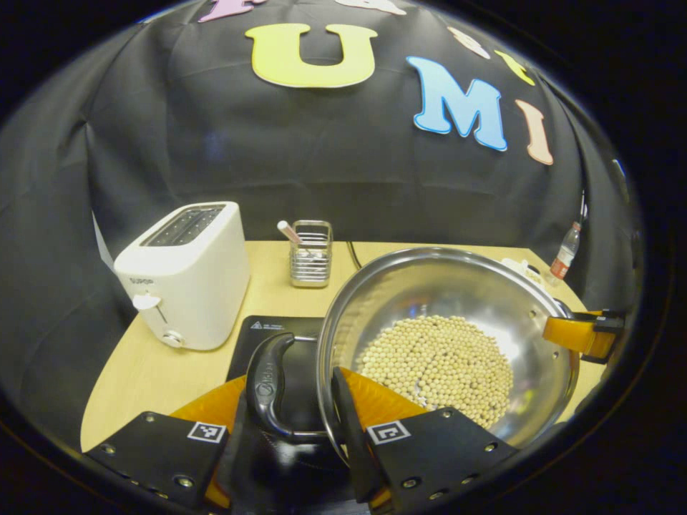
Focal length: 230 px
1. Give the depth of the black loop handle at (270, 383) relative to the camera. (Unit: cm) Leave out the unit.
9.6
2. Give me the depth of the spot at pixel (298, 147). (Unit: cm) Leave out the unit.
47.1
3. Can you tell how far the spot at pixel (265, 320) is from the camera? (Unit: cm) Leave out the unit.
27.4
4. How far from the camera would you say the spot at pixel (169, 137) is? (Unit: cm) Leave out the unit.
36.8
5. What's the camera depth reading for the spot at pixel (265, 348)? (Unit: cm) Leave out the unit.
11.8
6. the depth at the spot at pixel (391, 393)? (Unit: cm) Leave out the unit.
10.0
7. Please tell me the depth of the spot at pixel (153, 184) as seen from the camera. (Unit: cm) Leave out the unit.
41.9
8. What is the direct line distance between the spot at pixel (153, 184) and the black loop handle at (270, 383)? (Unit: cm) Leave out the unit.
63.2
